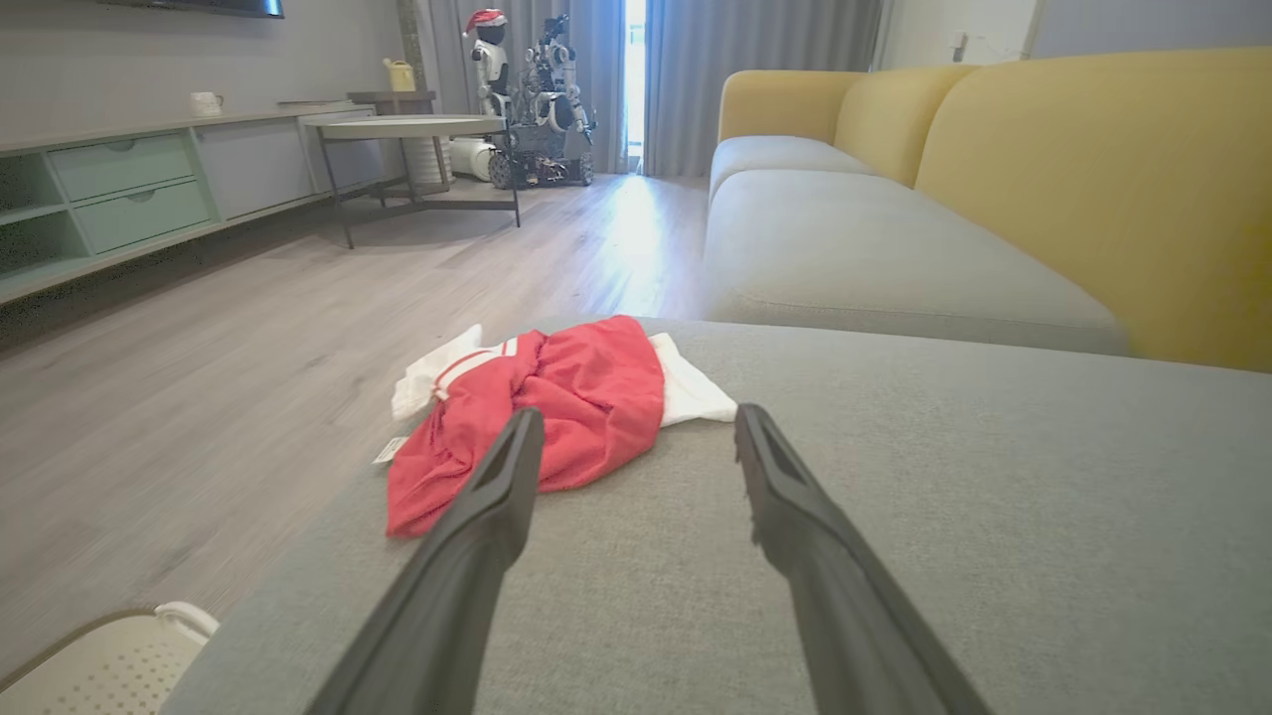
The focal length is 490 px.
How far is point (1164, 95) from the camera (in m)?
0.648
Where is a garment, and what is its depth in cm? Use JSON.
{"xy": [580, 373], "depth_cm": 35.6}
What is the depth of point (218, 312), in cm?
146.1
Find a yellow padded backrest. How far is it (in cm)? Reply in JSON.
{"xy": [894, 97], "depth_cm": 172.4}
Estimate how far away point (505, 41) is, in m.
3.310
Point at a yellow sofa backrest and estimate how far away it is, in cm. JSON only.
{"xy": [1097, 155], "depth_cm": 75.6}
